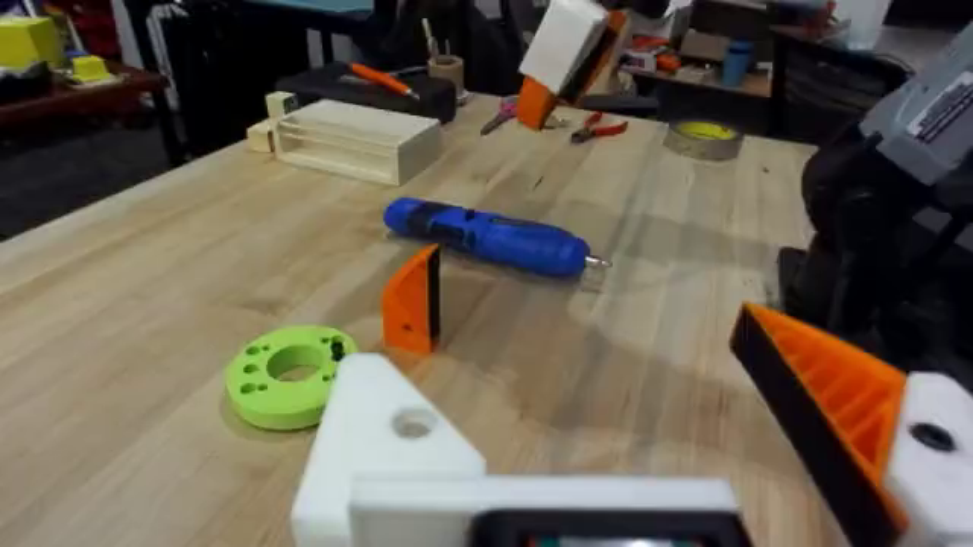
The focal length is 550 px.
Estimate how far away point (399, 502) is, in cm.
10.3
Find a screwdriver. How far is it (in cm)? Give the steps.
Pixel: (528, 245)
Edge pixels: (387, 210), (608, 265)
Size in pixels = √((608 - 387)² + (265 - 210)²) = 228 px
Physical size ≈ 22.3 cm
Depth = focal length × physical size / size in pixels = 550 × 22.3 / 228 = 53.8 cm
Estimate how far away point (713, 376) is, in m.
0.414
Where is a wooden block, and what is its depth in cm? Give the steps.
Pixel: (356, 142)
Edge pixels: (275, 126), (436, 156)
Size in pixels = √((436 - 275)² + (156 - 126)²) = 164 px
Physical size ≈ 21.0 cm
Depth = focal length × physical size / size in pixels = 550 × 21.0 / 164 = 70.4 cm
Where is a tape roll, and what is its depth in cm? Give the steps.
Pixel: (701, 139)
Edge pixels: (666, 134), (741, 146)
Size in pixels = √((741 - 666)² + (146 - 134)²) = 76 px
Physical size ≈ 10.5 cm
Depth = focal length × physical size / size in pixels = 550 × 10.5 / 76 = 76.0 cm
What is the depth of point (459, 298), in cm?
48.2
